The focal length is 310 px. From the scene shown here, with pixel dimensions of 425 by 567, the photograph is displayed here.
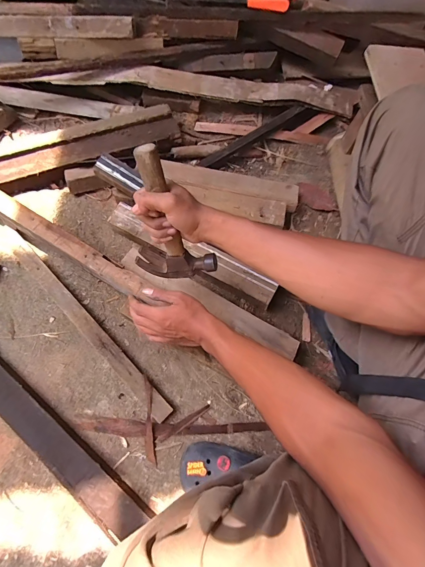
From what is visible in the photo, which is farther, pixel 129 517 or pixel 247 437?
pixel 247 437

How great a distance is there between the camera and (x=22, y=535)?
486 millimetres

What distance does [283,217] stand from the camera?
0.72 m

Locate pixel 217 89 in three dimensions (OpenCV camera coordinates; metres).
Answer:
(0.010, -0.506, 0.813)

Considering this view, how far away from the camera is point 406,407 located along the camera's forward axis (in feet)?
1.20

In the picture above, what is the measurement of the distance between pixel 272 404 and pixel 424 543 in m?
0.16

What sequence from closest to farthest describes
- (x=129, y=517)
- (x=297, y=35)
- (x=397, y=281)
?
(x=397, y=281), (x=129, y=517), (x=297, y=35)

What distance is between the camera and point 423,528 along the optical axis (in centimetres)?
19.8

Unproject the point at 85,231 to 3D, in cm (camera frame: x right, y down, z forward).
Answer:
(-29.4, -11.9, 70.3)

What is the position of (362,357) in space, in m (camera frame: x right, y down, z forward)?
(0.213, 0.106, 0.454)

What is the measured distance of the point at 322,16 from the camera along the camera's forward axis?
0.80 metres

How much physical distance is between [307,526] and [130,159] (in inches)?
30.60

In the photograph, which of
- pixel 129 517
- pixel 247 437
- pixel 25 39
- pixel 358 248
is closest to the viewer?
pixel 358 248

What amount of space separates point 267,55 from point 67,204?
2.102 ft

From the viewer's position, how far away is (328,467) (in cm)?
25.8

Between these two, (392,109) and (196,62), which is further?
(196,62)

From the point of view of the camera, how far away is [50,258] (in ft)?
2.20

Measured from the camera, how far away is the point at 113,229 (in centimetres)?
70.8

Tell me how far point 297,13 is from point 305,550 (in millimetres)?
1025

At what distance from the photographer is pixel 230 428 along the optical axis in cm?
56.9

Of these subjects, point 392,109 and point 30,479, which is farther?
point 30,479

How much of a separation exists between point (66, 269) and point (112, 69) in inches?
20.36

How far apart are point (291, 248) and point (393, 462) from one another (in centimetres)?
23.0
